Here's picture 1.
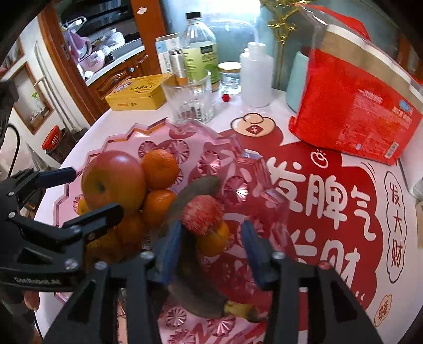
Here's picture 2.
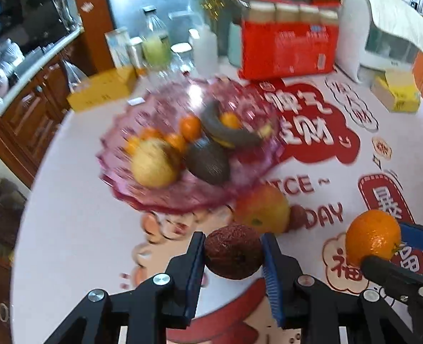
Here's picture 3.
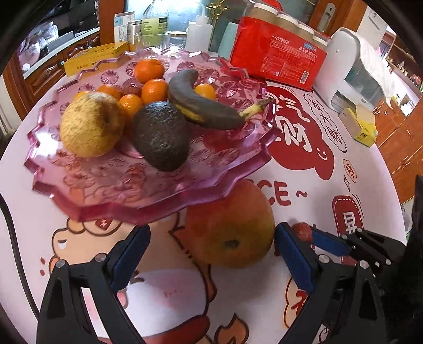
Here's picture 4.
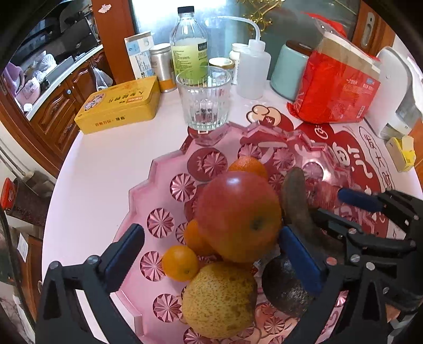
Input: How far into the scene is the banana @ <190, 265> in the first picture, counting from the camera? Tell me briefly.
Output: About 117 millimetres.
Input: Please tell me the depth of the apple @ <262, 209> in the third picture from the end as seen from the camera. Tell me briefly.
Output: Close to 239 millimetres.
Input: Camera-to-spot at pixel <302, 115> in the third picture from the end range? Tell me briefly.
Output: About 416 millimetres.
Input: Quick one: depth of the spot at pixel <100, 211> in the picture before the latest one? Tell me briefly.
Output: Roughly 72 millimetres from the viewpoint.
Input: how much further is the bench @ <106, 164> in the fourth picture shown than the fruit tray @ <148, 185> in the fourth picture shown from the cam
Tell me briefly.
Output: Close to 91 millimetres.
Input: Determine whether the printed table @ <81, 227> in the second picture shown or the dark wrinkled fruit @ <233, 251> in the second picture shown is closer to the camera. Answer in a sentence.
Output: The nearer one is the dark wrinkled fruit.
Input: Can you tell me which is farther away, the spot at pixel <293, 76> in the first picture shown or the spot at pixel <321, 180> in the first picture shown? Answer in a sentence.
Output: My answer is the spot at pixel <293, 76> in the first picture shown.
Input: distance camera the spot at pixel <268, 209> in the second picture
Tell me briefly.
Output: 238 millimetres, roughly.
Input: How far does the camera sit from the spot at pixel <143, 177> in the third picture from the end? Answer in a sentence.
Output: It's roughly 280 millimetres from the lens.
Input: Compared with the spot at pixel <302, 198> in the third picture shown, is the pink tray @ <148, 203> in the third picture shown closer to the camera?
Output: yep
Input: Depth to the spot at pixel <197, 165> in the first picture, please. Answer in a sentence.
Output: The camera is 184 millimetres from the spot at pixel <197, 165> in the first picture.
